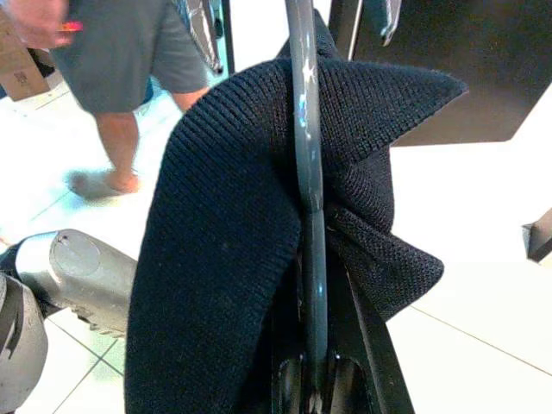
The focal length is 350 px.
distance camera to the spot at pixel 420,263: 9.1 centimeters
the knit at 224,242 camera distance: 6.6 centimeters
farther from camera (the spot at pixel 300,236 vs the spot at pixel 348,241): the spot at pixel 348,241
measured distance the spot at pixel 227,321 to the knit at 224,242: 1.5 centimeters
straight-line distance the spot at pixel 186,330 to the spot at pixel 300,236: 2.8 centimeters
